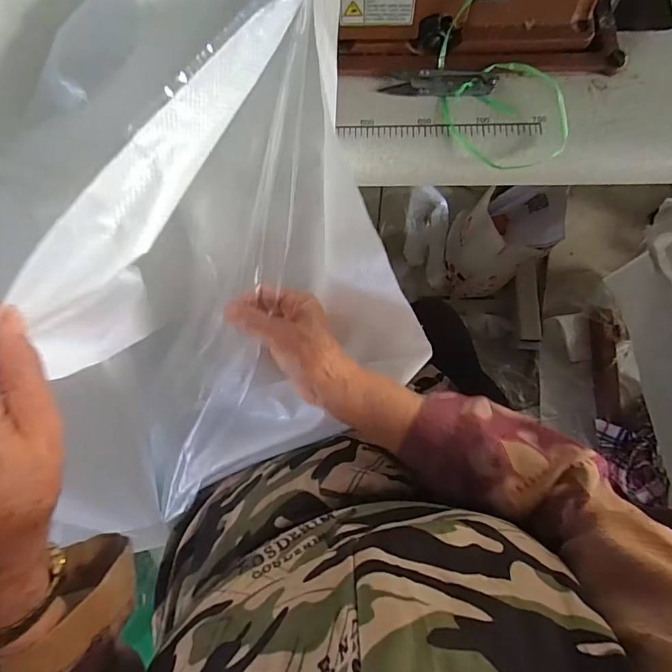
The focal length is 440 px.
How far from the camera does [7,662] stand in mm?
238

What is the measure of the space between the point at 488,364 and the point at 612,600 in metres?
0.844

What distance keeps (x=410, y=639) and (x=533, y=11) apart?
1.547 ft

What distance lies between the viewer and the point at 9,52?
1.055 ft

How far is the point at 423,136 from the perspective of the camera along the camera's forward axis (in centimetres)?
38.3

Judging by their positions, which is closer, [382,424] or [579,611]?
[579,611]

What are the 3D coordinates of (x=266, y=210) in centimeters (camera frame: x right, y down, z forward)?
(-5.5, -10.0, 34.9)

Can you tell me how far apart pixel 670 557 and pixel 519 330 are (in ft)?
2.642

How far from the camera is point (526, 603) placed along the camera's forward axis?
0.213 metres

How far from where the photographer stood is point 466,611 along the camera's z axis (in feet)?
0.638

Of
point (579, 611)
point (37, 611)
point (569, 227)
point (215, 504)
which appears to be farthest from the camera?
point (569, 227)

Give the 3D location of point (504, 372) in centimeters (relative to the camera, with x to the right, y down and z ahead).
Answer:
(39.5, 8.3, 102.2)

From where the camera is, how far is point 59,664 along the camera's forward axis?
10.36 inches

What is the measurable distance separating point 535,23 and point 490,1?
0.054 m

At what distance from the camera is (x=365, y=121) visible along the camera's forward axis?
0.387 m

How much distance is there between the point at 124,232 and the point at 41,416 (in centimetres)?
10.5

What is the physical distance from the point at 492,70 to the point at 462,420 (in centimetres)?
31.2

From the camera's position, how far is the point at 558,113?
1.215 feet

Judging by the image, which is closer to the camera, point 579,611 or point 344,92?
point 579,611

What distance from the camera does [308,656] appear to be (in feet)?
0.617

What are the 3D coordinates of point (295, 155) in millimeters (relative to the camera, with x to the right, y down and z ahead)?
(-31, -139, 335)

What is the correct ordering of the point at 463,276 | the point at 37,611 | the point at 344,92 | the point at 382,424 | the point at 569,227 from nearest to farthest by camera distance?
the point at 37,611 < the point at 382,424 < the point at 344,92 < the point at 463,276 < the point at 569,227

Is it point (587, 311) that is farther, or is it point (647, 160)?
point (587, 311)
